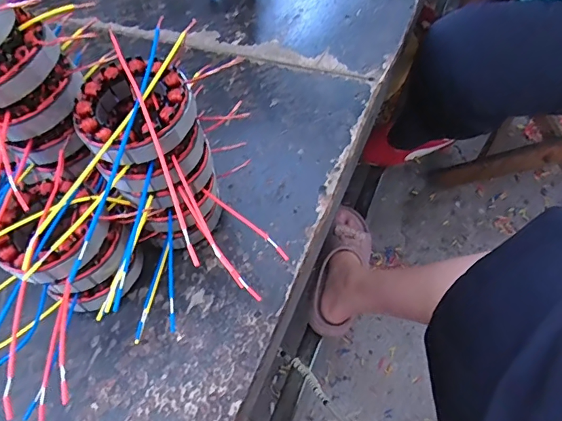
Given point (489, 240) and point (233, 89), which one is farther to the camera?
point (489, 240)

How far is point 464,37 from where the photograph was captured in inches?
25.07

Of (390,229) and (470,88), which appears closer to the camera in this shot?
(470,88)

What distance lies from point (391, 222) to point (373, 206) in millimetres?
57

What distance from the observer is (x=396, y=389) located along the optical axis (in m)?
0.85

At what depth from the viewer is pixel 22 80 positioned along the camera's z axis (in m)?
0.33

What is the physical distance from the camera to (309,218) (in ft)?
1.45

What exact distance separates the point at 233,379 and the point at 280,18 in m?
0.52

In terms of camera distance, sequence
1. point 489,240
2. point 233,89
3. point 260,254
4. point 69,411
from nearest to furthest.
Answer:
point 69,411
point 260,254
point 233,89
point 489,240

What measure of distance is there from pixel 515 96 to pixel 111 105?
61.3 centimetres

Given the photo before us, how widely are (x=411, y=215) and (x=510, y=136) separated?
0.37 metres

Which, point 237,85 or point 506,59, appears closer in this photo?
point 237,85

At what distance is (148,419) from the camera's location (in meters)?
0.35

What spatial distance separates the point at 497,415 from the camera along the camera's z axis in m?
0.43

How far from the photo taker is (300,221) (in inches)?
17.42

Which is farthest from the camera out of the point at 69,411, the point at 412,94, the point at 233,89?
the point at 412,94

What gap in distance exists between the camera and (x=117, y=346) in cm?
38.6

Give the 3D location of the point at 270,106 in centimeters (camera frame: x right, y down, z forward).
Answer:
(-1.3, -12.9, 55.0)

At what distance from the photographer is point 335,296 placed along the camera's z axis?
2.406 ft

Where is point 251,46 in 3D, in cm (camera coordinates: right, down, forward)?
(-4.1, -22.9, 61.9)

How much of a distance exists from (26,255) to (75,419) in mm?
136

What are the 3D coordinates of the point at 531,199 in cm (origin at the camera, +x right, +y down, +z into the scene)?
(59.7, -2.7, 105.5)

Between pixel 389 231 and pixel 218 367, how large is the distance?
75.0 cm
